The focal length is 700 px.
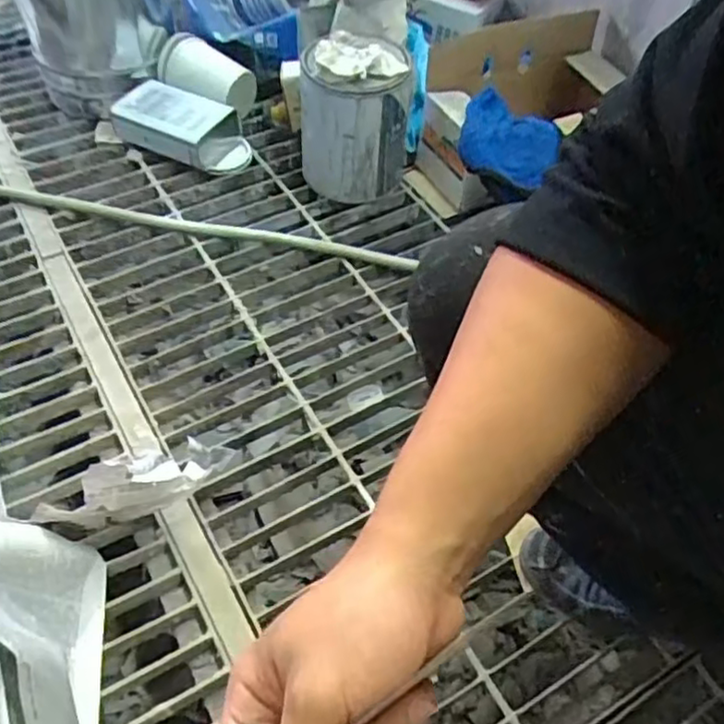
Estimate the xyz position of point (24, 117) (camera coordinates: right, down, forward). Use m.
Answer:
(-0.549, -0.397, 1.131)

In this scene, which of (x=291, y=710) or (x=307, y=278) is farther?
(x=307, y=278)

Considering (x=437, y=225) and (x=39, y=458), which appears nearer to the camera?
(x=39, y=458)

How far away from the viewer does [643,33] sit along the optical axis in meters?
1.002

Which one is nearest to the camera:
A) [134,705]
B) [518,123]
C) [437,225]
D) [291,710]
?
[291,710]

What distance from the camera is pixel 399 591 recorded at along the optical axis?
0.288 metres

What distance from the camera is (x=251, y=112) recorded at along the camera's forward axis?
1146 mm

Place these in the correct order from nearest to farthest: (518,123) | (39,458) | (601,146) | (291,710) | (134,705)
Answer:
1. (291,710)
2. (601,146)
3. (134,705)
4. (39,458)
5. (518,123)

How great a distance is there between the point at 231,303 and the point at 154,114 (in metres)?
0.330

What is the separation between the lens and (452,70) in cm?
102.3

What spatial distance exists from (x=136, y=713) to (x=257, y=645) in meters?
0.451

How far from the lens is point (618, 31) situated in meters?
1.029

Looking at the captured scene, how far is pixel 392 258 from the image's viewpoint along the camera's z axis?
1014 mm

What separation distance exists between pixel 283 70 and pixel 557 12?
427mm

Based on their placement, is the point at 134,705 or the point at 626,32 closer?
the point at 134,705

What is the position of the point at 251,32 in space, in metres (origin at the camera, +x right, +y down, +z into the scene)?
(-0.168, -0.503, 1.063)

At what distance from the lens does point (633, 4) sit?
3.268 ft

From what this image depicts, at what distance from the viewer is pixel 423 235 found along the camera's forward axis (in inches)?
42.03

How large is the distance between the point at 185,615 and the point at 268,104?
2.655 ft

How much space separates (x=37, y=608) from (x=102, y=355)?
1.144 ft

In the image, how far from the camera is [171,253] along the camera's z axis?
3.323 feet

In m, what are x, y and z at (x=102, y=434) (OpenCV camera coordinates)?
(-0.315, 0.088, 0.843)

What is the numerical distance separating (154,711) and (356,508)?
1.358 feet
